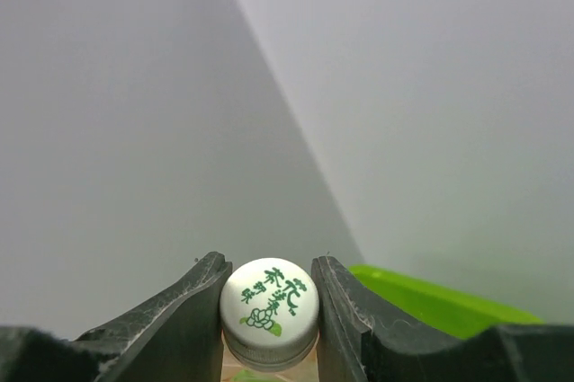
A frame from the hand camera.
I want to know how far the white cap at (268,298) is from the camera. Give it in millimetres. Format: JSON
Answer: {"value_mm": 111}
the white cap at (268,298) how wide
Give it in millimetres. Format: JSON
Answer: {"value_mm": 27}
